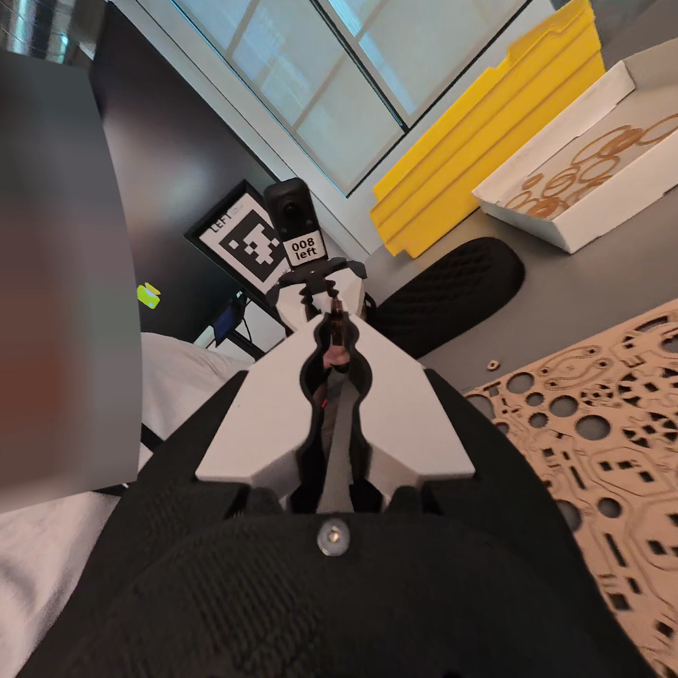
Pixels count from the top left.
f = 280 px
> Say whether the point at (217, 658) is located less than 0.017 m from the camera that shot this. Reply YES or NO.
NO.
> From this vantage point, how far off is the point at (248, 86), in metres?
2.3 m.
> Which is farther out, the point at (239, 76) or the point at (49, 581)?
The point at (239, 76).
